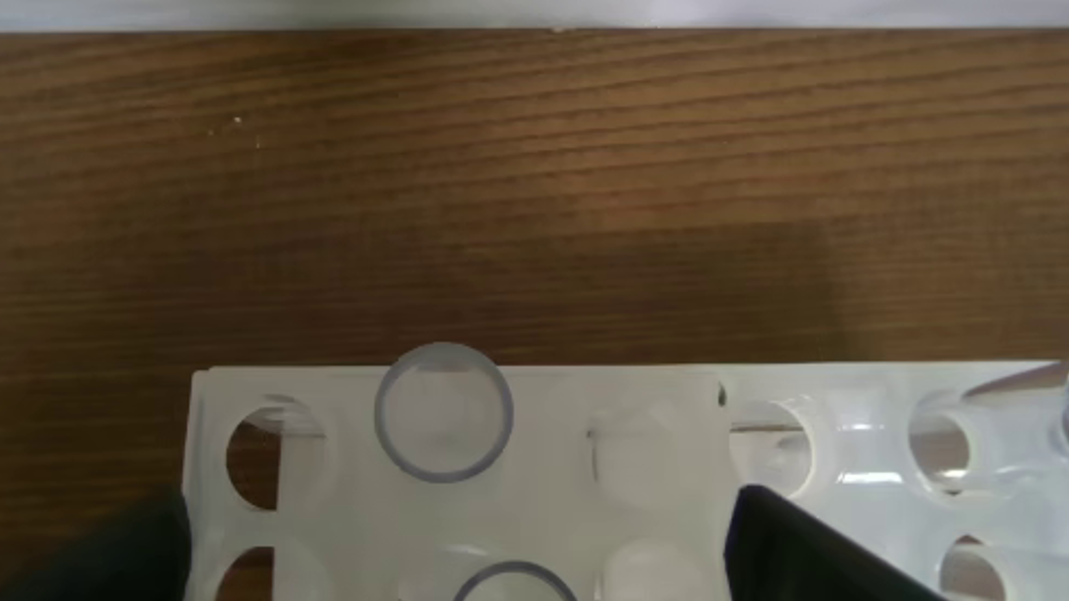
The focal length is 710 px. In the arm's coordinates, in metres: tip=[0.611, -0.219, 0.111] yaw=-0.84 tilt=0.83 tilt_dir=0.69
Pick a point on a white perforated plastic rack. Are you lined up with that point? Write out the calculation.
White perforated plastic rack: pixel (547, 556)
Spot straight below the gripper: (448, 529)
Gap right in the image: about 0.017 m
Gap up in the image: about -0.003 m
Image right, in the arm's axes = (cos(yaw), sin(yaw)) = (cos(-0.84), sin(-0.84)) = (0.667, -0.745)
Image up, in the arm's axes = (-sin(yaw), cos(yaw)) = (0.745, 0.667)
Move = gap right * image right + gap up * image up = 0.017 * (0.667, -0.745) + (-0.003) * (0.745, 0.667) = (0.009, -0.015) m
Target = tip + move = (0.611, -0.219) + (0.009, -0.015) = (0.620, -0.234) m
Length of the move = sqrt(0.009^2 + (-0.015)^2) = 0.017 m
Lined up (within 0.02 m)? 0.017 < 0.02, so yes
